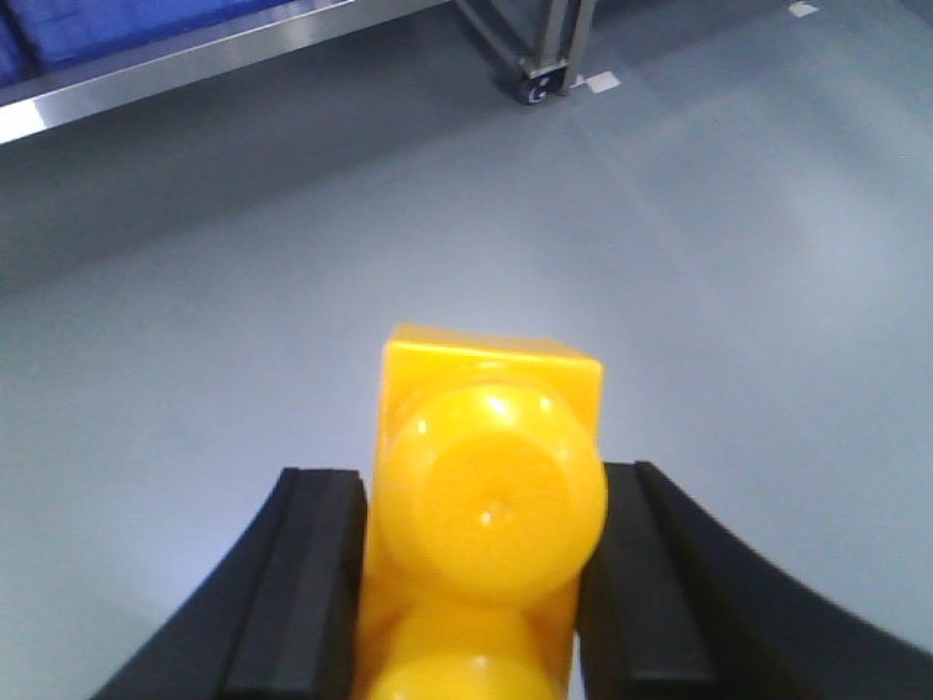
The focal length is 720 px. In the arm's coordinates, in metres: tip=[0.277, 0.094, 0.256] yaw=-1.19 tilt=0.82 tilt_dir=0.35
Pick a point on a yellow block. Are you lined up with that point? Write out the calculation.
Yellow block: pixel (487, 516)
Going straight down, the gripper lands at: (468, 506)
Gap right in the picture: about 0.000 m
Gap up in the picture: about -0.008 m
Picture right, in the arm's axes = (cos(yaw), sin(yaw)) = (cos(-1.19), sin(-1.19)) = (0.372, -0.928)
Picture up, in the arm's axes = (-sin(yaw), cos(yaw)) = (0.928, 0.372)
Move = gap right * picture right + gap up * picture up = 0.000 * (0.372, -0.928) + (-0.008) * (0.928, 0.372) = (-0.007, -0.003) m
Goal = tip + move = (0.277, 0.094) + (-0.007, -0.003) = (0.270, 0.091) m
Distance to move = sqrt((-0.007)^2 + (-0.003)^2) = 0.008 m
Lined up (within 0.02 m)? 0.008 < 0.02, so yes
